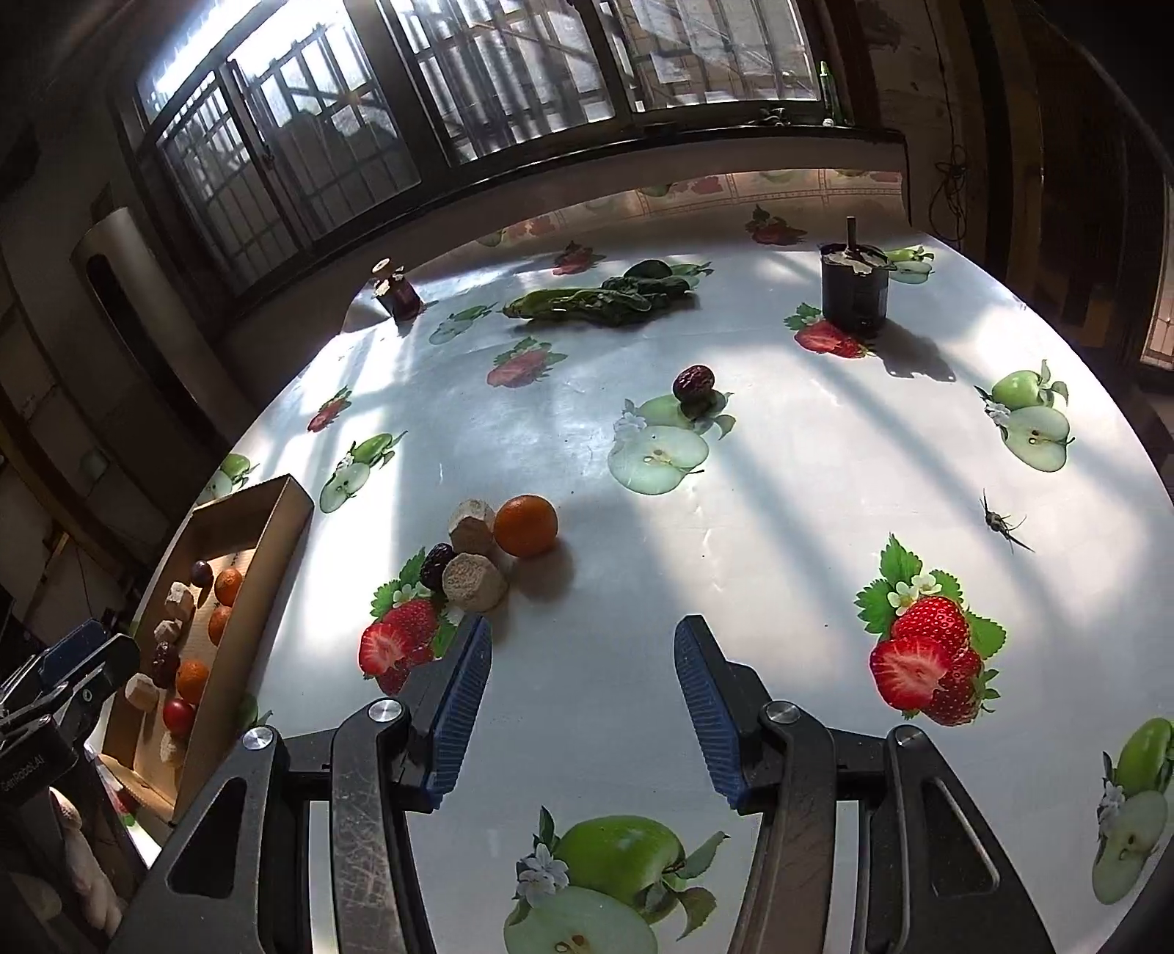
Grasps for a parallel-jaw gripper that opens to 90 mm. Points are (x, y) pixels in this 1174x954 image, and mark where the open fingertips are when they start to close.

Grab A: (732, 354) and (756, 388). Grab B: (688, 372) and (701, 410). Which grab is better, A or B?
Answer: B

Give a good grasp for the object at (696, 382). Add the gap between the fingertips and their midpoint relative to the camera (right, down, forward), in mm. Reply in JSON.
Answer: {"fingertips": [[671, 405], [719, 378]], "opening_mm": 42, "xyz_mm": [77, -77, 286]}

